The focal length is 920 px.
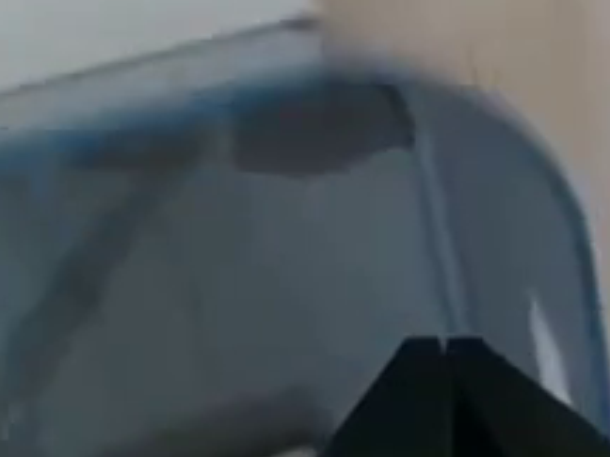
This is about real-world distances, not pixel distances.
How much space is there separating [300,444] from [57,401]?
0.054 metres

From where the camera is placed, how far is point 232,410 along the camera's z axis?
0.663 feet

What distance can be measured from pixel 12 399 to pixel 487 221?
10.9 cm

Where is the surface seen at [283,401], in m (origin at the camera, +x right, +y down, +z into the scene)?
(-0.004, 0.038, 0.202)

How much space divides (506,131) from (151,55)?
71 millimetres

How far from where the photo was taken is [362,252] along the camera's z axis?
19.1 centimetres

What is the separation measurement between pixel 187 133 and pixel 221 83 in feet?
0.049

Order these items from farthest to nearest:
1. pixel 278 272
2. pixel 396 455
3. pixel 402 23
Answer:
pixel 278 272 > pixel 402 23 > pixel 396 455

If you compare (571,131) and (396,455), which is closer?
(396,455)

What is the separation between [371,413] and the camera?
0.082 meters

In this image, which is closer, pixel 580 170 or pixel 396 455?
pixel 396 455

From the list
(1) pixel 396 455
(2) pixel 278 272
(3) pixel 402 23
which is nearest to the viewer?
(1) pixel 396 455

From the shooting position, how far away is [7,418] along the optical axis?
0.202 m

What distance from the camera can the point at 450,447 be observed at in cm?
7.6

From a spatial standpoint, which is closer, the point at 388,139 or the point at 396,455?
the point at 396,455

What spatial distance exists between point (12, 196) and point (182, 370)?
0.051m

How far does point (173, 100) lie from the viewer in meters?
0.172

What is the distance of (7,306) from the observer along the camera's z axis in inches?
7.58

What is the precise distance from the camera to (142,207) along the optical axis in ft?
0.607

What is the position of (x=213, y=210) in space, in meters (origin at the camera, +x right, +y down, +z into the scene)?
(-0.018, -0.004, 0.186)

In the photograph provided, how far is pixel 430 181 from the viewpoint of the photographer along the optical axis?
0.185m

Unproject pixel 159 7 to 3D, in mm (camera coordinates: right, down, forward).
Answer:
(-26, -40, 164)

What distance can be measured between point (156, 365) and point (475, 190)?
3.06 inches
